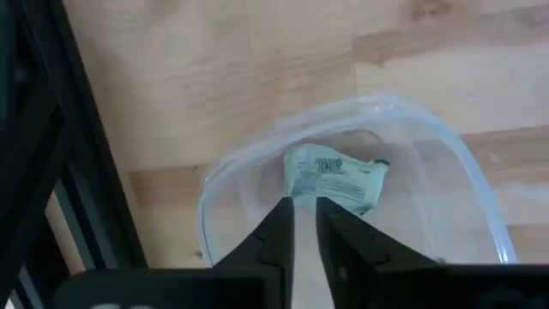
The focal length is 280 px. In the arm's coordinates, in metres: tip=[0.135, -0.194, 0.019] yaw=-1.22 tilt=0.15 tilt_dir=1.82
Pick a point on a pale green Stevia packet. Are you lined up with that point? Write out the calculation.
Pale green Stevia packet: at (324, 172)
Where the gripper would land: (303, 195)
Error right in the picture ≈ 0.008 m
Error up in the picture ≈ 0.011 m
Picture right, in the arm's axes = (cos(yaw), sin(yaw)) = (cos(-1.22), sin(-1.22)) = (0.344, -0.939)
Picture up, in the arm's axes = (-sin(yaw), cos(yaw)) = (0.939, 0.344)
Move = error right × picture right + error up × picture up = 0.008 × (0.344, -0.939) + 0.011 × (0.939, 0.344) = (0.013, -0.004) m
New position = tip + move = (0.135, -0.194) + (0.013, -0.004) = (0.148, -0.198) m
Distance to move = √(0.013² + (-0.004)²) = 0.014 m
Lined up (within 0.02 m)? 0.014 < 0.02, so yes
